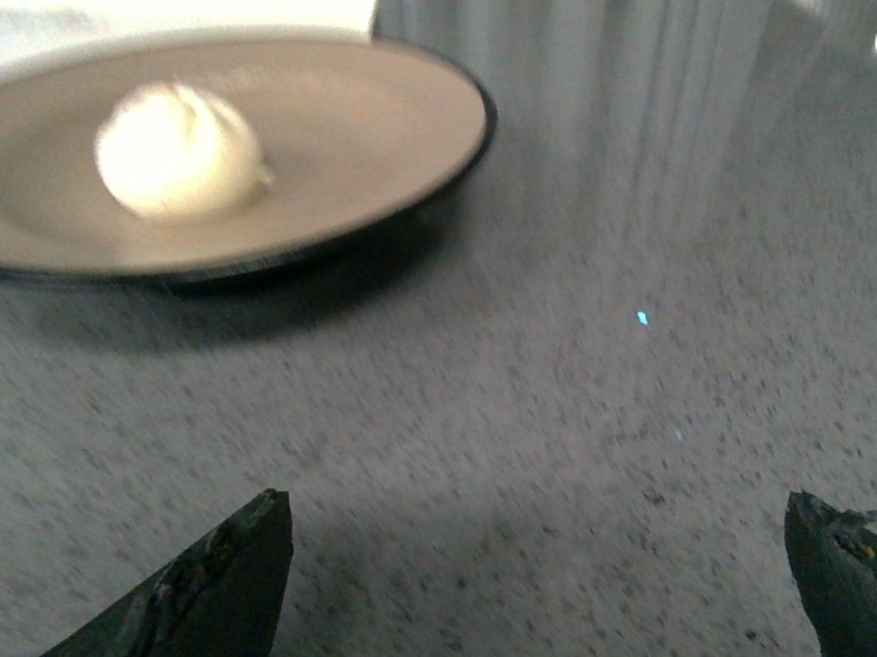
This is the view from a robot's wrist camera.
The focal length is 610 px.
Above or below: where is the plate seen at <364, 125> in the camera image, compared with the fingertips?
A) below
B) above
B)

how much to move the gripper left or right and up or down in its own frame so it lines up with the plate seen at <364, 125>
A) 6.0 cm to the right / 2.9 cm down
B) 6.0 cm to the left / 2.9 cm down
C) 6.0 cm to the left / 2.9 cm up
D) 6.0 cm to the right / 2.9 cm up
C)

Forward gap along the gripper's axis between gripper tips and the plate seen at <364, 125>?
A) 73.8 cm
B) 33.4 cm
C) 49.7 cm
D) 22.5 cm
D)

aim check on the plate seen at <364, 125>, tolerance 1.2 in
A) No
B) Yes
A)

